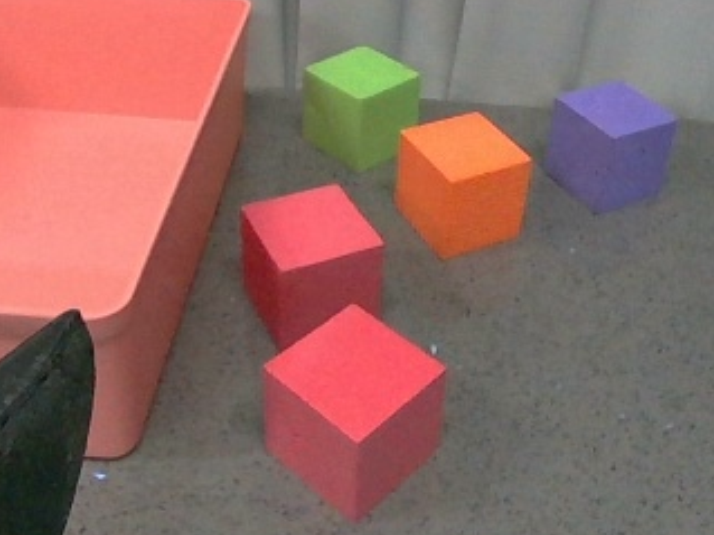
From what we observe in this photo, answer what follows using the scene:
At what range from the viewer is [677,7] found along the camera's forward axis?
0.659 m

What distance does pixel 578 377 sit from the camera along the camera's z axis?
1.600ft

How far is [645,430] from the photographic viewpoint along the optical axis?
0.461m

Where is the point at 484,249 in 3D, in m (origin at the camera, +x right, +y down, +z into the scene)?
(0.082, -0.012, 0.572)

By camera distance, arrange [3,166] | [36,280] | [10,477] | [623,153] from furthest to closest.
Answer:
[3,166]
[623,153]
[36,280]
[10,477]

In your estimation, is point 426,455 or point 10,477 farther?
point 426,455

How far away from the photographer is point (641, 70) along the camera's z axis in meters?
0.701

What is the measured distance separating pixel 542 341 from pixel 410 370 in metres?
0.128

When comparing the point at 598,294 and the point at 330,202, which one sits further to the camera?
the point at 598,294

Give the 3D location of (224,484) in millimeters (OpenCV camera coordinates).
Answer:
(-61, 100, 427)

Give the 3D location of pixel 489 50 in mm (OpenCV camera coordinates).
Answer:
(104, -171, 691)

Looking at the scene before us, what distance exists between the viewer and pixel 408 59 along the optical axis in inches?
28.48

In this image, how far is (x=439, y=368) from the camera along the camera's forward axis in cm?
41.0

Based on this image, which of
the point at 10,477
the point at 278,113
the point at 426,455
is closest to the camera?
the point at 10,477

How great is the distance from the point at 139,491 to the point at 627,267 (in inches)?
12.69

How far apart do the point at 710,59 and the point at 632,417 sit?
34.2cm

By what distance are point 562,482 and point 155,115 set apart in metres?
0.414

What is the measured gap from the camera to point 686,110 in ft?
2.334

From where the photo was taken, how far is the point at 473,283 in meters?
0.546

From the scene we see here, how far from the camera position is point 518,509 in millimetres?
422

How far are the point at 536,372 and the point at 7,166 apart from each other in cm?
38.8

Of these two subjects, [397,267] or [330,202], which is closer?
[330,202]

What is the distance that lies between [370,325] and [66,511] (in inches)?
13.16
